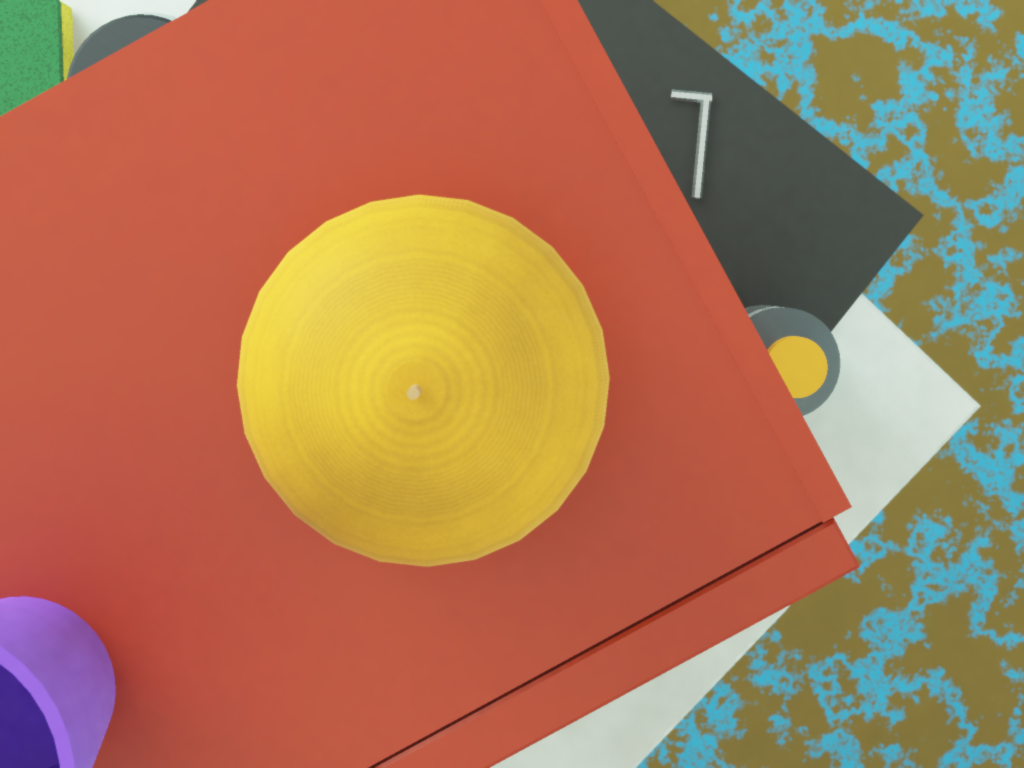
The spot at (259, 367) is at a depth of 0.42 m.
The spot at (505, 554) is at a depth of 0.48 m.
Relative to the camera, the hex key near (701, 136) sits at a depth of 1.07 m.
The spot at (0, 107) has a depth from the camera of 1.04 m.
In this photo, of the spot at (931, 435) and the spot at (635, 191), the one closer to the camera is the spot at (635, 191).
